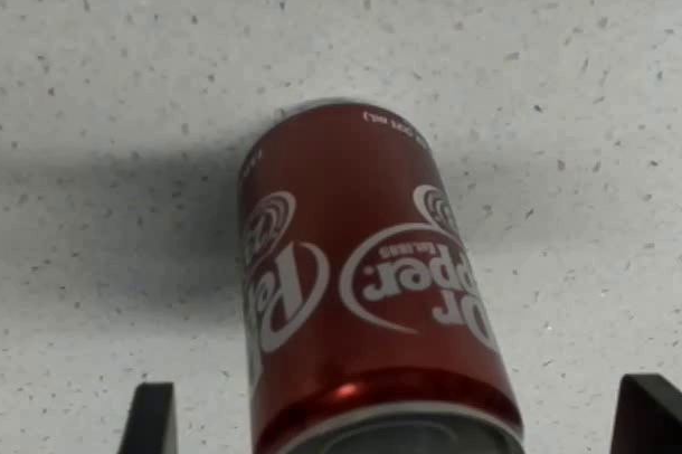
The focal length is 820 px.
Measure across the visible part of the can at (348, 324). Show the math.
True span ≈ 5.2 cm
Opposite edges: (246, 336), (485, 310)
Span in pixels = sqrt((485 - 246)^2 + (336 - 310)^2) = 240 px
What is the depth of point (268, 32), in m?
0.206
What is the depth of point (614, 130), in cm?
23.1
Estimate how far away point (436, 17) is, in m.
0.205
